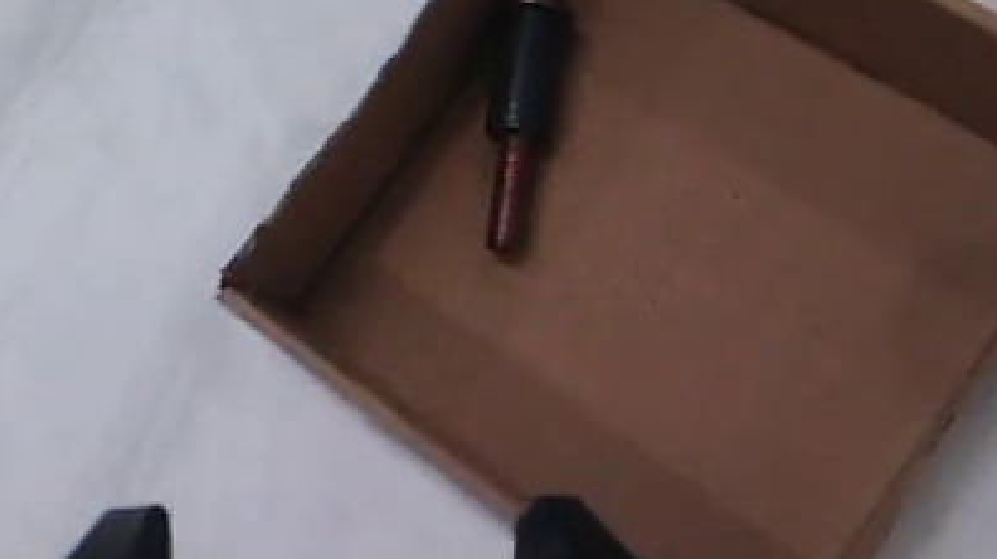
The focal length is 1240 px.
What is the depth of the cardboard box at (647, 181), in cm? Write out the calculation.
Actual size ≈ 16.4 cm
Opposite edges: (415, 21), (962, 399)
Size in the image = √((962 - 415)² + (399 - 21)²) = 665 px
Depth = focal length × actual size / size in the image = 1240 × 16.4 / 665 = 30.6 cm
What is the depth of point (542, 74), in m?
0.341
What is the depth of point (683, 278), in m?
0.329
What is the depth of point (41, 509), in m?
0.355
